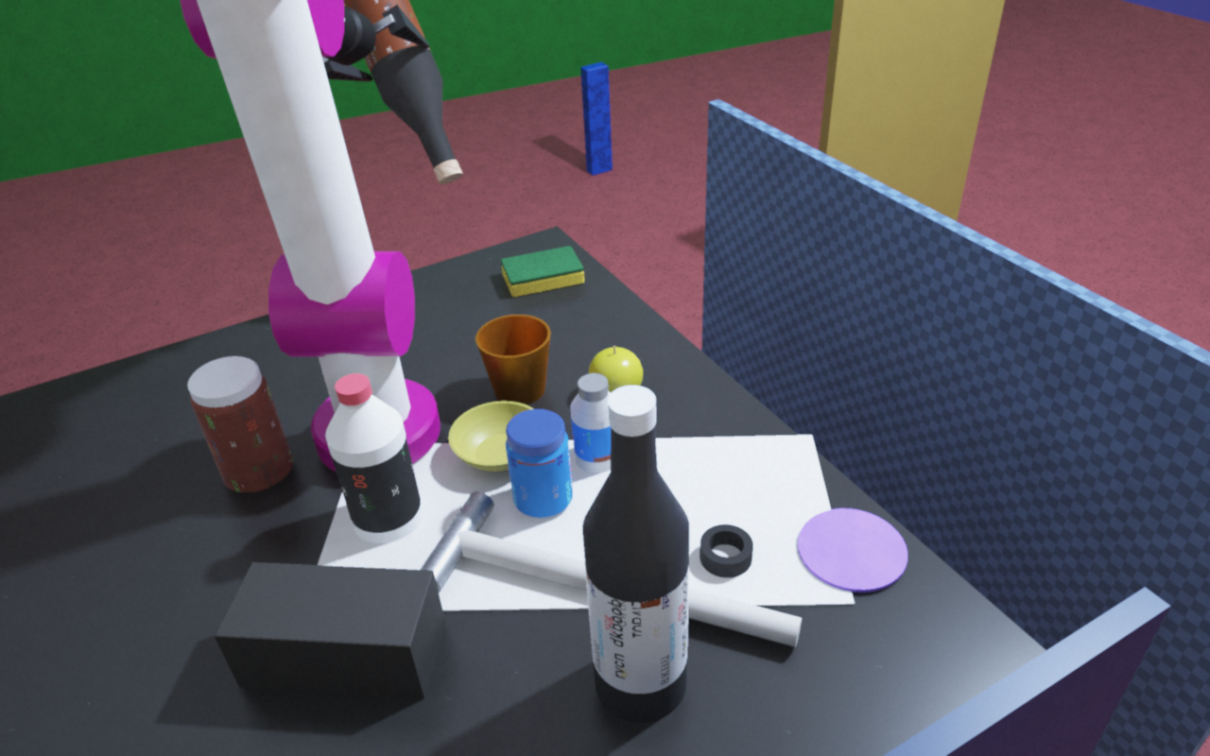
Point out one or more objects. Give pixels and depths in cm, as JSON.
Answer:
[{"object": "coaster", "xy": [852, 550], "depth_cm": 84.7}, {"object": "hammer", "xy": [574, 575], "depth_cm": 81.6}]

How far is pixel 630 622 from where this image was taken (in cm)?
64.7

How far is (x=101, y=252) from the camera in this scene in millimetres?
3075

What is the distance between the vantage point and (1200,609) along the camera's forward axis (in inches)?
37.39

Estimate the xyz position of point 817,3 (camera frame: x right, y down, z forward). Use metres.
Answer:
(1.050, -1.855, 4.496)

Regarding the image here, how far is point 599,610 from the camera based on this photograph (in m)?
0.66

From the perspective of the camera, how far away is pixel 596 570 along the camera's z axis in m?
0.63

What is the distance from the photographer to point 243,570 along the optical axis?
0.87 metres

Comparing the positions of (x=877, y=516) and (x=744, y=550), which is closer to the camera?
(x=744, y=550)

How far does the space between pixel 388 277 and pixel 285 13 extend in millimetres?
255

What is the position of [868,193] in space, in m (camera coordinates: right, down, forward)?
(0.341, -0.239, 1.177)

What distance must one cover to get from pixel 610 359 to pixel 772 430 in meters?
0.20

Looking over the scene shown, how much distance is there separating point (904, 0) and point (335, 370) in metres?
1.86

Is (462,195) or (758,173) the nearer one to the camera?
(758,173)

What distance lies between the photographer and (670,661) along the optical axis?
68.8cm

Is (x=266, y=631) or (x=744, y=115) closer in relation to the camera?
(x=266, y=631)

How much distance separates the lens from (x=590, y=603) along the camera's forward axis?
67.1cm

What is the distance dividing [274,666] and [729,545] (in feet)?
1.36
